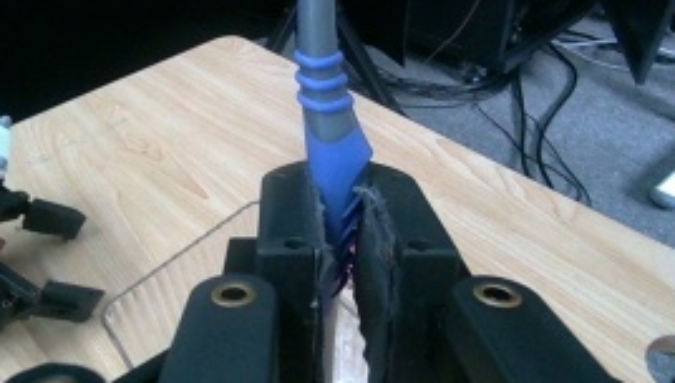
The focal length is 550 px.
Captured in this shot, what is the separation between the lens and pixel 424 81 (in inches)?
68.42

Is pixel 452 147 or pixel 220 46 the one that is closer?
pixel 452 147

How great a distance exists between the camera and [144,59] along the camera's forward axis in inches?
48.43

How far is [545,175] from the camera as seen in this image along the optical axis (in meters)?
1.395

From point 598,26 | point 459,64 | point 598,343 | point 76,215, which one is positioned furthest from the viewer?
point 598,26

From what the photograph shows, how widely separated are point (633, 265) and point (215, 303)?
0.377 m

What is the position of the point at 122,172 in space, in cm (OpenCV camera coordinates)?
(-18.8, -1.6, 46.1)

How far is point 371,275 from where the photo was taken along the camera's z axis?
90mm

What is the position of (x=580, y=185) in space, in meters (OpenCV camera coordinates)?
(0.572, -0.015, 1.368)

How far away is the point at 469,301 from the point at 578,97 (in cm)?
174.9

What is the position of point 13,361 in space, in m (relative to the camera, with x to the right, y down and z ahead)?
(-0.201, 0.106, 0.321)

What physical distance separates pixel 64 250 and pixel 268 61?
1.021 feet

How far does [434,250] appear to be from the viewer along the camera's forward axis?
78 mm

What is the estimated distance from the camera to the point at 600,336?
0.340 m

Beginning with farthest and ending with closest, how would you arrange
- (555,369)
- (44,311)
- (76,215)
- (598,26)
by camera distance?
1. (598,26)
2. (76,215)
3. (44,311)
4. (555,369)

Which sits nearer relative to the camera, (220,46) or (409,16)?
(220,46)

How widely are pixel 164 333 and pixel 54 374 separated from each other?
8.27 inches

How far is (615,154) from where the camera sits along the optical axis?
1454 mm

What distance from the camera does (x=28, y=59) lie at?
99.2 cm

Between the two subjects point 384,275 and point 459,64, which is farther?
point 459,64

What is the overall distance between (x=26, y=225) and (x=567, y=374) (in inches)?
15.70

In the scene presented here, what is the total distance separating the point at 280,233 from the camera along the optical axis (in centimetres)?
8.3

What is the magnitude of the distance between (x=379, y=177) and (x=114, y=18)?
1184mm
